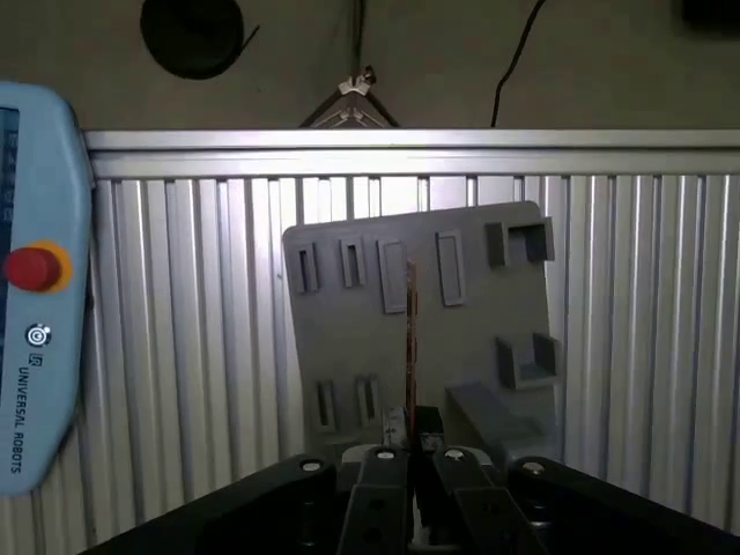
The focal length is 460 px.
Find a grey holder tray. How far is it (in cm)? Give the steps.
Pixel: (489, 355)
Opposite edges: (298, 346), (547, 329)
Size in the image = sqrt((547 - 298)^2 + (346 - 329)^2) = 250 px
Real size: about 20.2 cm
Distance from the camera = focal length * real size / size in the image = 460 * 20.2 / 250 = 37.2 cm
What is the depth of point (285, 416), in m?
0.370
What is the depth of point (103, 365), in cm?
35.6
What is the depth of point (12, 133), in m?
0.306
